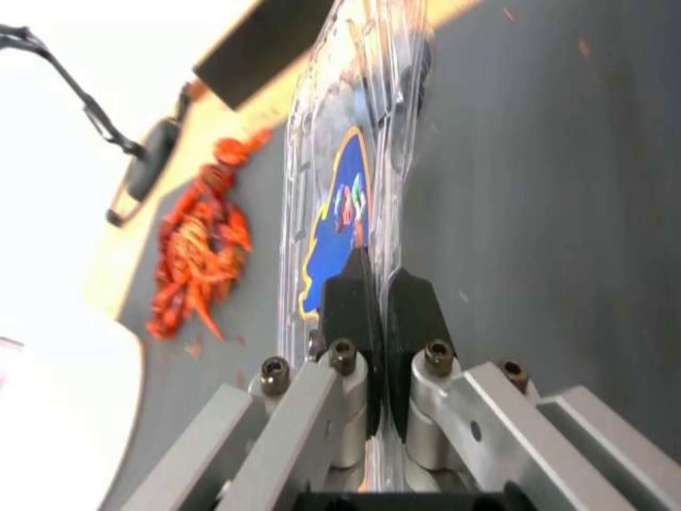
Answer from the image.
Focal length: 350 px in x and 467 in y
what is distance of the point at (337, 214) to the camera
14.9 cm.
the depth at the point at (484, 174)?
23.2 cm.
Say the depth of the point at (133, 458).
38.6 cm.
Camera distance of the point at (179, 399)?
36.6 cm.
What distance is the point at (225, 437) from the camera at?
6.9 cm.
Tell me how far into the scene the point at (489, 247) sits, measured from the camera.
21.2 cm.
